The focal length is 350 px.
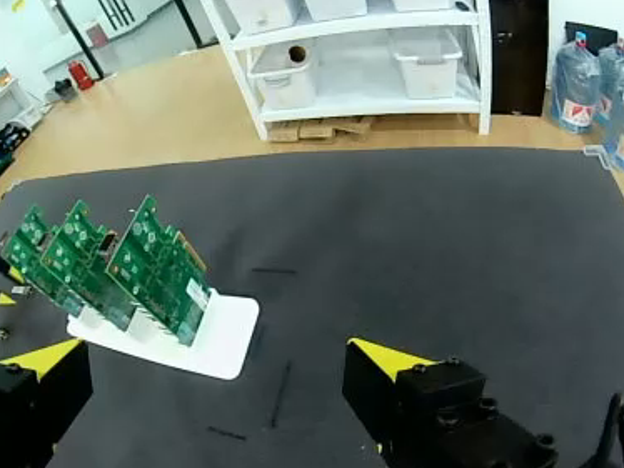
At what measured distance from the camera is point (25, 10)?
2645 millimetres

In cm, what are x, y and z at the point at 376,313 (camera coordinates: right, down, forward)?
(5.7, 6.7, 29.3)

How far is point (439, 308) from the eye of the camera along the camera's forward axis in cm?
28.4

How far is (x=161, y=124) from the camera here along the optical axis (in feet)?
7.294

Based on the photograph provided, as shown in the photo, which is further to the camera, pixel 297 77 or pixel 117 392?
pixel 297 77

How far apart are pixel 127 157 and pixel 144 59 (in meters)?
2.114

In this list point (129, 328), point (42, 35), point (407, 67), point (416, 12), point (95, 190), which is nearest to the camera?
point (129, 328)

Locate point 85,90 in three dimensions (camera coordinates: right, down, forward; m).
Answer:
(-2.704, -1.808, 3.423)

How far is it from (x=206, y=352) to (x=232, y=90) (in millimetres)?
2316

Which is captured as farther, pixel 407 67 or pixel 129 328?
pixel 407 67

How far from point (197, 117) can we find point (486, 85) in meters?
1.753

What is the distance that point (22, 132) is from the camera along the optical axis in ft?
9.726

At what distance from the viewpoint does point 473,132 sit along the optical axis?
4.952 feet

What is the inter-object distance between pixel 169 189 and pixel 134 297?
288mm

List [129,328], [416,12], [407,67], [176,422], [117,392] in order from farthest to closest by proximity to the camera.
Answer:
1. [407,67]
2. [416,12]
3. [129,328]
4. [117,392]
5. [176,422]

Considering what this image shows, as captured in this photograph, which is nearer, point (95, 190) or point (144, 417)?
point (144, 417)

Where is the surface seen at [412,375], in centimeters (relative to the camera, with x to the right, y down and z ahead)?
(2.7, 3.5, 8.2)

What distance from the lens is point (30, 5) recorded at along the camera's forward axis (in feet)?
8.532

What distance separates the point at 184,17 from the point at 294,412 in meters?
3.744

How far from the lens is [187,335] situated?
27.0cm

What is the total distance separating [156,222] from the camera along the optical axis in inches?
9.05

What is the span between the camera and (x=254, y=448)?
232 millimetres

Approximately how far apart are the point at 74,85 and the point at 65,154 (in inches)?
79.65
